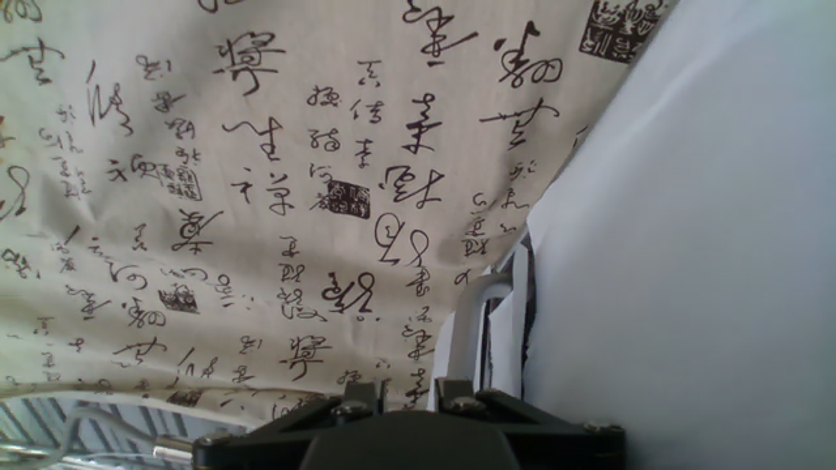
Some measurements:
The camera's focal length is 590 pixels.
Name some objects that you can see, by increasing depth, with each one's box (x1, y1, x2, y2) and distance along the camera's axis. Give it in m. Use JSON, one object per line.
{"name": "beige calligraphy fabric", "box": [0, 0, 669, 423], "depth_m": 0.413}
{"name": "metal rack", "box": [0, 397, 246, 470], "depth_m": 0.770}

